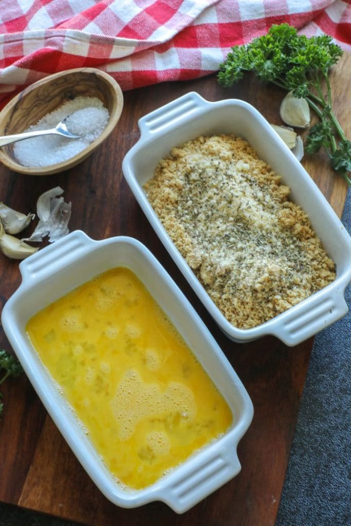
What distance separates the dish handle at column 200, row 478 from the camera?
Roughly 20 in from the viewpoint.

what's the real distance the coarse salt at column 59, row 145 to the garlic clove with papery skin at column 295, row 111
They're about 7 in apart.

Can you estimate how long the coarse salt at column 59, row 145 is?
Estimated 3 in.

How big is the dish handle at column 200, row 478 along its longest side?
around 2 in

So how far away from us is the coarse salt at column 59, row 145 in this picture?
The camera is 24 in from the coarse salt at column 59, row 145.

